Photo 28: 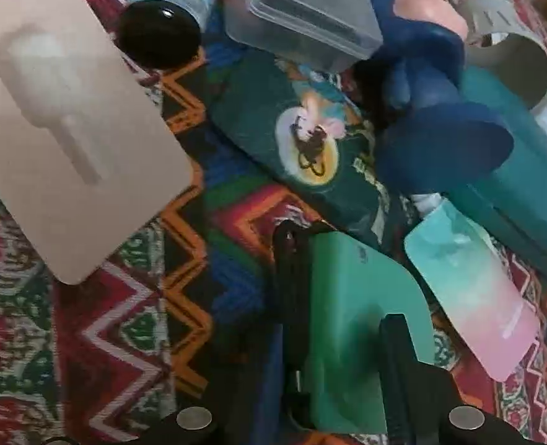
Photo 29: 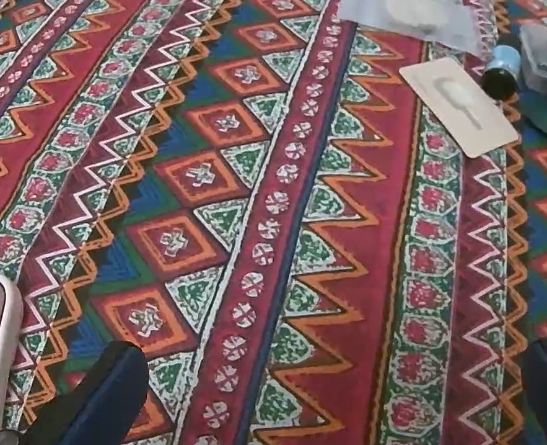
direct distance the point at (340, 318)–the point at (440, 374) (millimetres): 52
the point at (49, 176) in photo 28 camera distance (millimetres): 101
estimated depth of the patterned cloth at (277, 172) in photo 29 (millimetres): 241
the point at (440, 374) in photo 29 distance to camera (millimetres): 187
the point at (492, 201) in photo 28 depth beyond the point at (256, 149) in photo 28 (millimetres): 53
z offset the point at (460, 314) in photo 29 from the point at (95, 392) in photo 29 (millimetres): 127
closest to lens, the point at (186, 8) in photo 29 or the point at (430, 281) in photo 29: point at (430, 281) in photo 29
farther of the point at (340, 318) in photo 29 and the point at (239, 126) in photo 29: point at (239, 126) in photo 29
